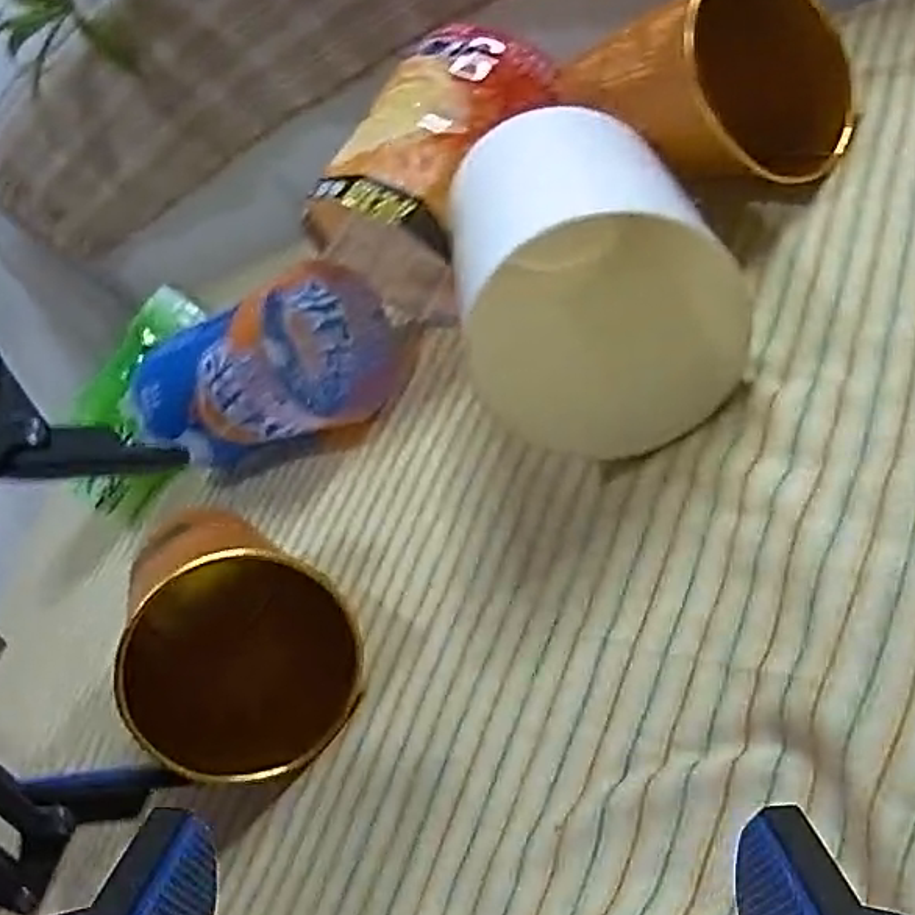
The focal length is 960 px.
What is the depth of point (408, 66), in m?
0.329
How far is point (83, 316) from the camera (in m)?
0.714
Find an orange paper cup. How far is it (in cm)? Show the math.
Pixel: (239, 664)
Edges: (157, 758), (297, 559)
Apparent span = √((297 - 157)² + (758 - 559)²) = 243 px
True span ≈ 7.5 cm
Distance from the camera = focal length · true span / apparent span = 960 · 7.5 / 243 = 29.6 cm
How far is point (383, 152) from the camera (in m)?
0.313
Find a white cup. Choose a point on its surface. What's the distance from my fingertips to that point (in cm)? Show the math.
Where the fingertips would meet: at (486, 837), depth ≈ 12.9 cm
White cup: at (603, 305), depth ≈ 22.6 cm
Forward = object depth - fingertip depth = 22.6 - 12.9 = 9.7 cm
Right of the fingertips ≈ 2.9 cm
Down from the fingertips ≈ -10.1 cm
Straight-line distance = √(forward² + right² + down²) = √(9.7² + 2.9² + (-10.1)²) = 14.3 cm
